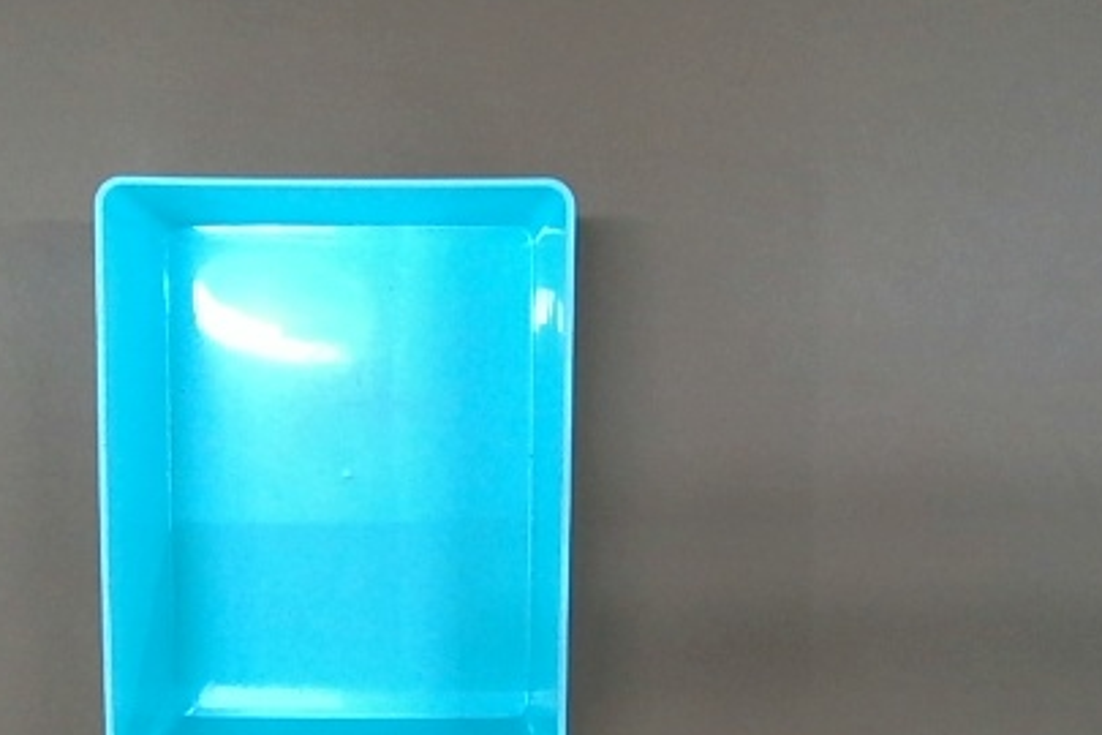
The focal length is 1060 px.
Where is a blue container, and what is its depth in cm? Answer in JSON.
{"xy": [338, 357], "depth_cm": 63.5}
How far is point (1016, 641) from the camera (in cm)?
65.9
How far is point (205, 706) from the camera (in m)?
0.653
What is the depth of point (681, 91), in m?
0.626
